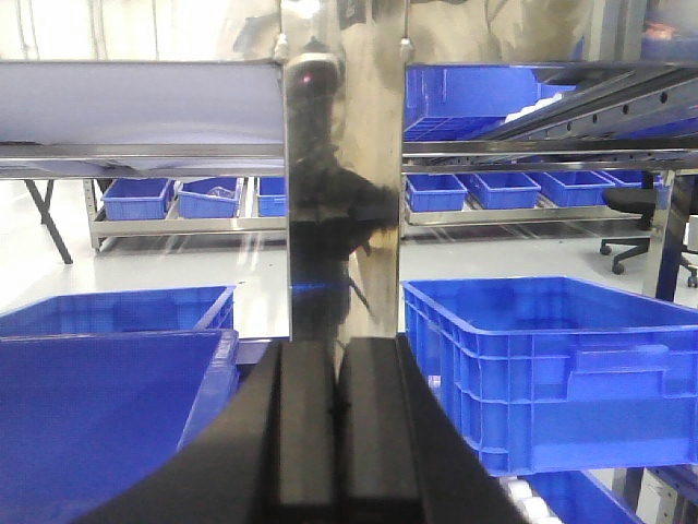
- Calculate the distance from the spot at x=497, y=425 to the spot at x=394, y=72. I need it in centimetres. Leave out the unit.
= 50.3
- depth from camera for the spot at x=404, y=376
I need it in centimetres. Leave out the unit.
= 10.0
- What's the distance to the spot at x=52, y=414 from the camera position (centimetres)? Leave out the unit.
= 50.3
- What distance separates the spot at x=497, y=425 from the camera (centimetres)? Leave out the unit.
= 58.1
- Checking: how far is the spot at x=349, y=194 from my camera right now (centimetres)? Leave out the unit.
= 18.3
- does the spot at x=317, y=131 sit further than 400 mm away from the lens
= No
